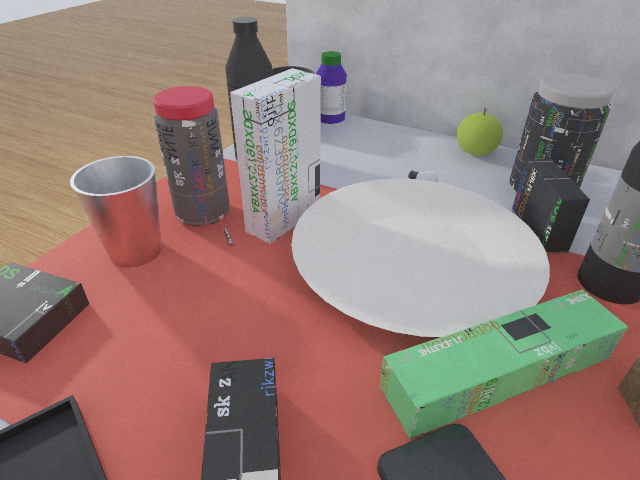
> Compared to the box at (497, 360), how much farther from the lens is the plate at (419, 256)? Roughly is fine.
6 inches
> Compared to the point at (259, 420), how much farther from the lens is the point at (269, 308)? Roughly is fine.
5 inches
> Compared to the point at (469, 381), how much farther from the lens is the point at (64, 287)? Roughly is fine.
4 inches
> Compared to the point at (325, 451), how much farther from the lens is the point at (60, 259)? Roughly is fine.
6 inches
